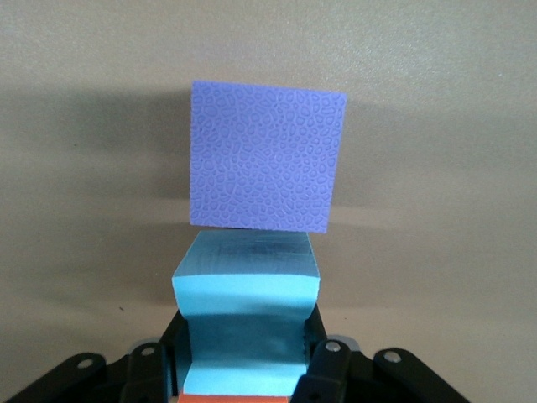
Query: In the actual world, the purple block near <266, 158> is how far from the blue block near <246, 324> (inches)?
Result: About 2.7 in
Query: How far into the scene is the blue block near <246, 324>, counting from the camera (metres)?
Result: About 0.133 m
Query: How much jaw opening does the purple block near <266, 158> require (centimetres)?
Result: About 5.8 cm
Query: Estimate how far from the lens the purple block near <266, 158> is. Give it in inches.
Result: About 5.2 in
